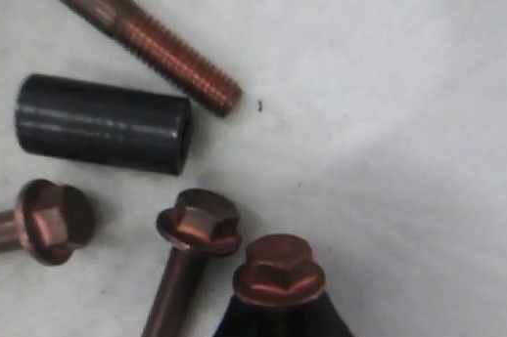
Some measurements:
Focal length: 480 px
Hey, how wide's the sleeve? [mm] Just the number.
17

what is distance of the sleeve to the camera
[mm] Just the number.
98

